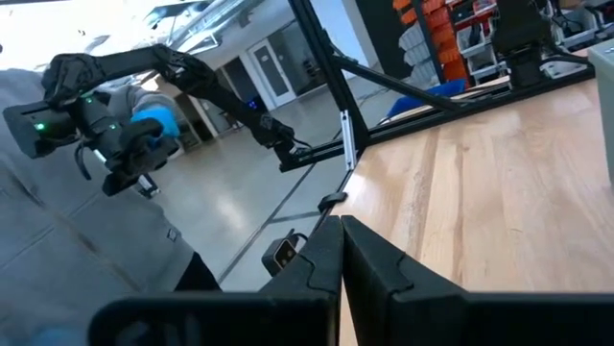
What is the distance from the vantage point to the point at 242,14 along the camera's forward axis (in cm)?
490.4

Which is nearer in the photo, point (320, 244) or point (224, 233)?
point (320, 244)

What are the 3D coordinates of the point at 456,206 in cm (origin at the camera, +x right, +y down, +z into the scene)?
(20.4, 4.3, 42.5)

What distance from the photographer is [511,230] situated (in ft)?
1.13

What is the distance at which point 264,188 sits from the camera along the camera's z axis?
11.771 ft

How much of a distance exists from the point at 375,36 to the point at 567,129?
3812 mm

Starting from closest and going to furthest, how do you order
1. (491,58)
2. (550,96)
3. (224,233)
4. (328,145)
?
(550,96) < (328,145) < (491,58) < (224,233)

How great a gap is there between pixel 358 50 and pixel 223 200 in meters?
3.08

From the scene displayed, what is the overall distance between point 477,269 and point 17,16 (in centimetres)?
470.5

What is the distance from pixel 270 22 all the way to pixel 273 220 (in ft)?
11.82

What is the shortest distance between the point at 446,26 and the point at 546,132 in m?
2.30

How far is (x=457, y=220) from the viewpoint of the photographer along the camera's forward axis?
15.73 inches

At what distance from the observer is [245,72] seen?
5240mm

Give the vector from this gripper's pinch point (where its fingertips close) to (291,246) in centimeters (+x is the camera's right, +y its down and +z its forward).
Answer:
(-3.6, 8.9, 35.9)

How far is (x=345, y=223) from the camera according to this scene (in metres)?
0.10

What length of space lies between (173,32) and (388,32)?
343.5 cm

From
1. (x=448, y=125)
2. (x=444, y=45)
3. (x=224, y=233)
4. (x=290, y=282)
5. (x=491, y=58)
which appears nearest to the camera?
(x=290, y=282)

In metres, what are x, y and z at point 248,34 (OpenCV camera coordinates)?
(-0.959, -2.286, 5.018)

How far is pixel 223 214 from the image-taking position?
137.18 inches

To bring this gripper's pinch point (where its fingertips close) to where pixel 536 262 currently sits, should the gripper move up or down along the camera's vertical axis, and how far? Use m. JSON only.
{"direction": "down", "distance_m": 0.066}

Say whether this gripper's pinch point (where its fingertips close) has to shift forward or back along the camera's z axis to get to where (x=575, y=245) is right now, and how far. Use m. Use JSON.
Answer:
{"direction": "forward", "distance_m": 0.183}

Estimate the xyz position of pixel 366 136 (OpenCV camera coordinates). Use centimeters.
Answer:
(14.8, -9.6, 78.1)

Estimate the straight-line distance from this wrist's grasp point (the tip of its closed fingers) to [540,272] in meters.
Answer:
0.28

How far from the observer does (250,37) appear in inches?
198.24

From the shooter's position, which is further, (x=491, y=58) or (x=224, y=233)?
(x=224, y=233)

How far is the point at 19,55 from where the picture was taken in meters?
3.54

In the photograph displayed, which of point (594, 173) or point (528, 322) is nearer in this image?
point (528, 322)
